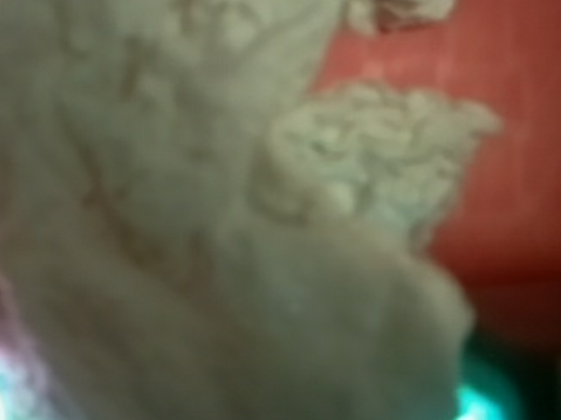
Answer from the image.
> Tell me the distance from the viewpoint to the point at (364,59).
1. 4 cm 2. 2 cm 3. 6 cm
3
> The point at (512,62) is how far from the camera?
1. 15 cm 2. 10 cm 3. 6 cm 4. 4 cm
3
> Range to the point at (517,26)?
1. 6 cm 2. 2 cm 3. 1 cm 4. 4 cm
1
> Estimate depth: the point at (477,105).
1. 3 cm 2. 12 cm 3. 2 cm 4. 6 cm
4
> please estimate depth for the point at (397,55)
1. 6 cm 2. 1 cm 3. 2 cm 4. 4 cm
1
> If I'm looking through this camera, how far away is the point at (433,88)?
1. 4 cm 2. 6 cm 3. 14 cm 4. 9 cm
2
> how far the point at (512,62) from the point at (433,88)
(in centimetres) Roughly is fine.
1 cm.
